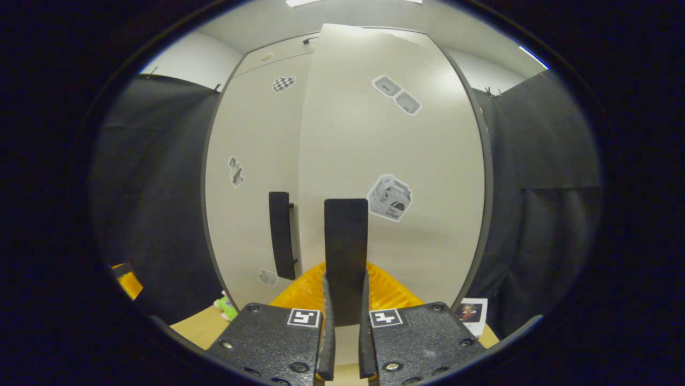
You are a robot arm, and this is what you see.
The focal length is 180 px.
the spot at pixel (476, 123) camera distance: 171 mm.
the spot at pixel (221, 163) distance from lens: 264 mm.
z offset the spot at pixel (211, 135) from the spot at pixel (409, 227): 89 mm.
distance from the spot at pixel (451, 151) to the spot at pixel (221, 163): 379 mm.
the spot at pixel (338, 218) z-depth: 117 mm.
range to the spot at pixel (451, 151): 174 mm.
